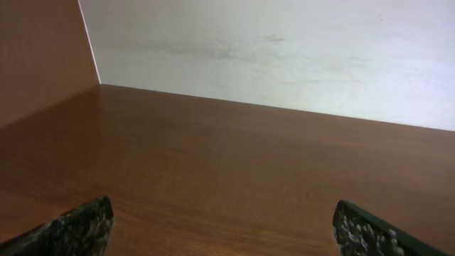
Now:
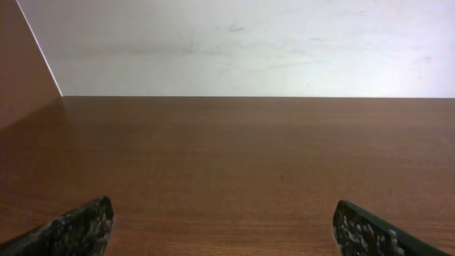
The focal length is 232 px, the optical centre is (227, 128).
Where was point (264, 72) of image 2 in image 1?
[297, 85]
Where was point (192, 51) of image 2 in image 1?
[228, 56]
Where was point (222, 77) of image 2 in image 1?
[254, 84]
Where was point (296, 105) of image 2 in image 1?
[326, 122]
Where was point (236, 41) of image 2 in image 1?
[273, 51]
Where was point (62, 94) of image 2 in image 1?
[100, 82]
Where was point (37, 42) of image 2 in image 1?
[87, 31]
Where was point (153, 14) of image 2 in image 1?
[196, 16]
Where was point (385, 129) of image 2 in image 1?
[420, 161]
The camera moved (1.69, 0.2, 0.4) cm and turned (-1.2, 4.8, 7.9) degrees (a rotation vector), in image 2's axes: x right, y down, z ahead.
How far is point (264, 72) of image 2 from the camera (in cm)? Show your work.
Same point in image 1: (297, 85)
Lens distortion: small
With the camera's turn undone = (297, 85) rotated by (1.2, -4.8, -7.9) degrees = (270, 73)
Shift in x = 270 − 264 = 6 px, too small to triangulate
Depth ≈ 59.3 cm
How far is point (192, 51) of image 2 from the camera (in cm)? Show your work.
Same point in image 1: (228, 56)
Lens distortion: small
With the camera's turn undone = (228, 56) rotated by (1.2, -4.8, -7.9) degrees = (198, 52)
Shift in x = 198 − 192 = 6 px, too small to triangulate
Depth ≈ 58.3 cm
